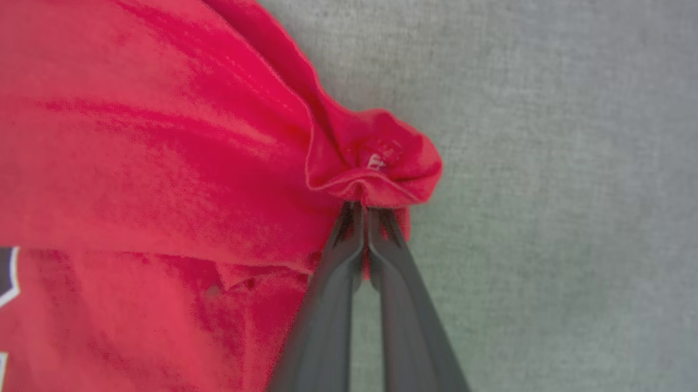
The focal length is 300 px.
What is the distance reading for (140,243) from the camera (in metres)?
0.096

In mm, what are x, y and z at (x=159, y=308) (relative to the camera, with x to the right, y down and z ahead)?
(-63, 37, 101)

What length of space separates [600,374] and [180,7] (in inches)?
7.98

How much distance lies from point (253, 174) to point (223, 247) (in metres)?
0.025

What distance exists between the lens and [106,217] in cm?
9.5

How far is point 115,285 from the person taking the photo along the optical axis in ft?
0.328

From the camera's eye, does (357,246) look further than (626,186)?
No

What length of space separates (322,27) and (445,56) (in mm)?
42

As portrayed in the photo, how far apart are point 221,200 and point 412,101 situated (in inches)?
2.74

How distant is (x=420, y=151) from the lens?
0.304 feet

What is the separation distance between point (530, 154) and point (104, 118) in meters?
0.140

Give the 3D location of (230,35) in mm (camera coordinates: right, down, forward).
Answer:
(-35, -48, 89)

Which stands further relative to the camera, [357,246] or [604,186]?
[604,186]

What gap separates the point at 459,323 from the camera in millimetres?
108

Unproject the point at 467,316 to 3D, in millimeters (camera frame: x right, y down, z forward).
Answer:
(43, 44, 108)

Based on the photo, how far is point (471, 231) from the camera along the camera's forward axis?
0.103m

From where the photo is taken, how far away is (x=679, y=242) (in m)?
0.109

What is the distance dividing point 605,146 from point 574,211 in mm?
26

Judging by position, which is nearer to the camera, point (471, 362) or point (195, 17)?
point (195, 17)

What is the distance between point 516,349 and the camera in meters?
0.111

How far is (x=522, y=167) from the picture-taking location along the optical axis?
0.102m
